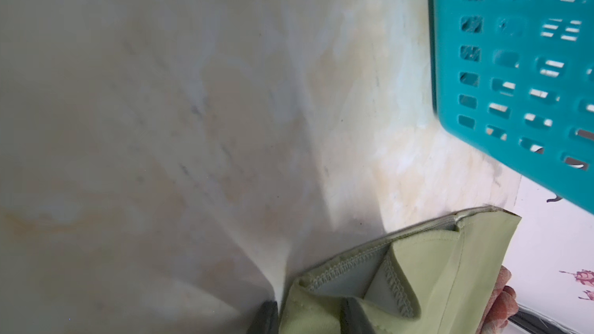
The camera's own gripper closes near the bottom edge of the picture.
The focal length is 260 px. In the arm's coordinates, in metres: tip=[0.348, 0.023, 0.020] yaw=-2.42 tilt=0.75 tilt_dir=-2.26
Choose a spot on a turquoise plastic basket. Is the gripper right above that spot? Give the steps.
Turquoise plastic basket: at (558, 64)
Spot straight below the gripper: (299, 313)
Offset right in the image ~ 0.077 m
Offset up in the image ~ 0.080 m
Image right, in the arm's axes = (cos(yaw), sin(yaw)) = (cos(-2.42), sin(-2.42)) = (-0.751, -0.661)
Image up, in the arm's axes = (-sin(yaw), cos(yaw)) = (0.661, -0.751)
Move = offset right * image right + offset up * image up = 0.077 * (-0.751, -0.661) + 0.080 * (0.661, -0.751) = (-0.005, -0.111) m
Target = tip + move = (0.348, 0.023) + (-0.005, -0.111) = (0.343, -0.088) m
Length of the move = sqrt((-0.005)**2 + (-0.111)**2) = 0.111 m
Lined up (within 0.02 m)? 0.111 >= 0.02, so no
